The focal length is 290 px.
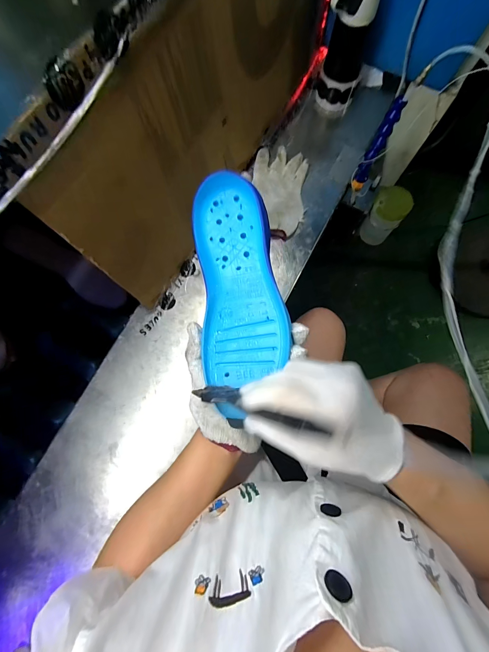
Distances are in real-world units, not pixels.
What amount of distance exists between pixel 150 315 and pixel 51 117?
0.361m

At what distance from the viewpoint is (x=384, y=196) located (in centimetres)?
64.6

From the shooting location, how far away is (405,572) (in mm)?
215

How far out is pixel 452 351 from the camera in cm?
126.1

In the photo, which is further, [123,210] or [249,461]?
[249,461]

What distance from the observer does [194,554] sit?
0.724 ft

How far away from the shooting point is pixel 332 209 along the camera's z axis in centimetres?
59.9

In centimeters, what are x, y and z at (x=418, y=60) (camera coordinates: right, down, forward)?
(34.8, -53.1, 58.5)

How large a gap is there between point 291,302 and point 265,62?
0.773 m

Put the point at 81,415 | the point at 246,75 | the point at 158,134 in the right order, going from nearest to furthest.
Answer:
the point at 158,134 → the point at 246,75 → the point at 81,415

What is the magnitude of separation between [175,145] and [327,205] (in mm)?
336

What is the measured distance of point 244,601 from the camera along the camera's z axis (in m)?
0.188

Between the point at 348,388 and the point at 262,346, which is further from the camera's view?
the point at 262,346

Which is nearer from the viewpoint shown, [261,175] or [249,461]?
[249,461]

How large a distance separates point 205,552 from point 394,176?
39.40 inches

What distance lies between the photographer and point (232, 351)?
31.6 centimetres

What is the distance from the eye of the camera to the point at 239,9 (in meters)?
0.373

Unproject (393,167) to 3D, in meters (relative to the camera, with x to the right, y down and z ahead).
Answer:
(0.426, -0.454, 0.837)

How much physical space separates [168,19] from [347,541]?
1.612 feet

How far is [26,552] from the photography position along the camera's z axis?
48.7 cm

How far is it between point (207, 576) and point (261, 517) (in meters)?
0.061

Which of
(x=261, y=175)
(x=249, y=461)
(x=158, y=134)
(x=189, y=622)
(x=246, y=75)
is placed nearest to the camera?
(x=189, y=622)

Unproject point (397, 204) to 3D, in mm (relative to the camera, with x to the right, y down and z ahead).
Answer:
(335, -266, 641)
